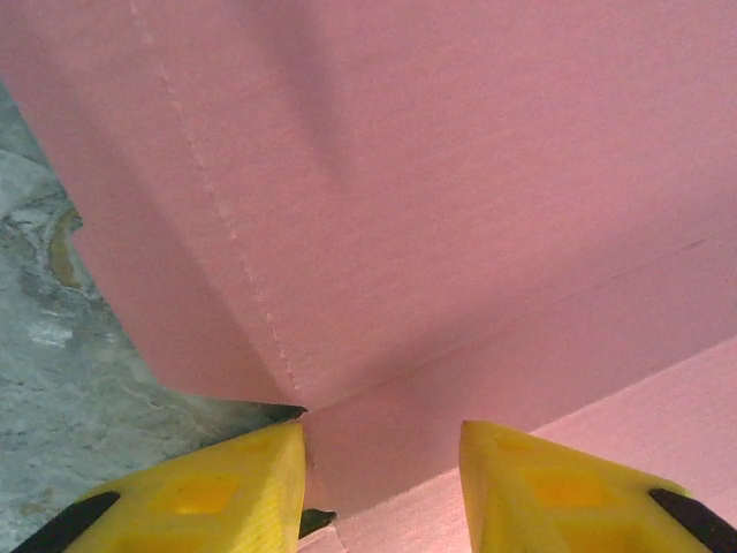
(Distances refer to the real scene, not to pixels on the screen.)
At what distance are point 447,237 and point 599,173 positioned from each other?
3.6 centimetres

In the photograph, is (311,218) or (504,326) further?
(504,326)

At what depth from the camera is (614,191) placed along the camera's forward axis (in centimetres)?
9.6

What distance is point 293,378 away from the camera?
91 mm

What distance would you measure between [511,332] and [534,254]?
0.019 metres

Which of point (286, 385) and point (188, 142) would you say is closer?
point (188, 142)

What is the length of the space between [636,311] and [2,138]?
127mm

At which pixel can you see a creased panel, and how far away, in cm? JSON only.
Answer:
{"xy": [379, 376], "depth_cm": 9.7}

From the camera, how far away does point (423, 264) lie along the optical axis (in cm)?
8.9

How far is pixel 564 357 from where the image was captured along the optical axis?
4.06 inches

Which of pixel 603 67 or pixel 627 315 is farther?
pixel 627 315

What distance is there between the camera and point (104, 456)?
0.090 metres

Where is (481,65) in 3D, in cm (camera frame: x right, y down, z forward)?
(1.9, -3.7, 7.8)

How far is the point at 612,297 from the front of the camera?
106 mm

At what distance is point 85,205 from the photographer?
0.231 feet

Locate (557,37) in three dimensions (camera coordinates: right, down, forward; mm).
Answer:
(33, -43, 81)

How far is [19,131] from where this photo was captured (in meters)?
0.066

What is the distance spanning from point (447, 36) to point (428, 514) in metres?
0.102
